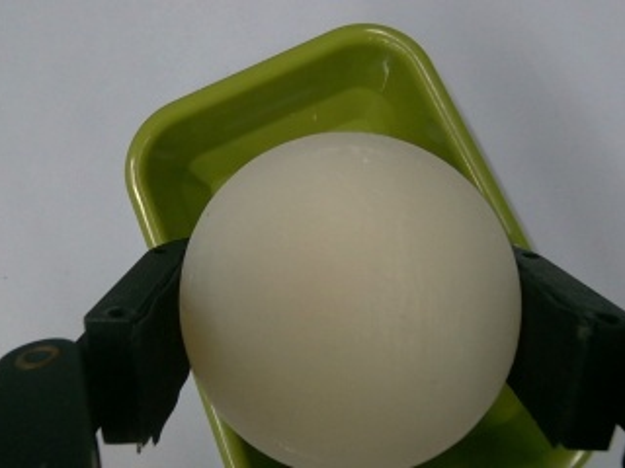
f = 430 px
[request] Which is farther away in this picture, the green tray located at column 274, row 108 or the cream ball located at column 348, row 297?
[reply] The green tray lies farther out.
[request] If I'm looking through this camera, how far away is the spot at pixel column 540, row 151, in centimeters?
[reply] Roughly 14.8 cm.
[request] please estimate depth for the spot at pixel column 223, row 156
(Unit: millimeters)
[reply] It's roughly 139 mm from the lens.
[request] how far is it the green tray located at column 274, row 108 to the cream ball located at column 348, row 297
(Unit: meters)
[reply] 0.083 m or so.
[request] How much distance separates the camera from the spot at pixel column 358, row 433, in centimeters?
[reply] That's 6.4 cm.
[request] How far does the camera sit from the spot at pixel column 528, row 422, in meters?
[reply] Roughly 0.115 m from the viewpoint.
